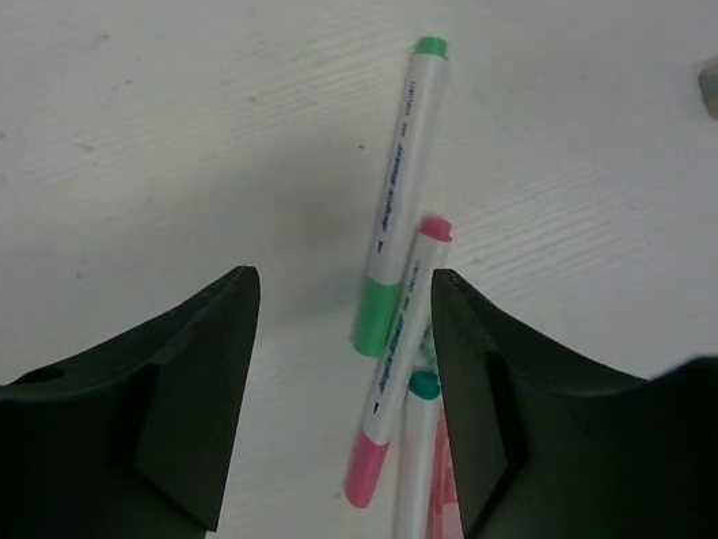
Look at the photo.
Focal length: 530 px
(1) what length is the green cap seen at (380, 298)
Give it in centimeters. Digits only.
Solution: 2.9
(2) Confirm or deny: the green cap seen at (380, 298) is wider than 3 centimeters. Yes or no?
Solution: no
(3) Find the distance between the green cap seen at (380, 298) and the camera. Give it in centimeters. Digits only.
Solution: 20.7
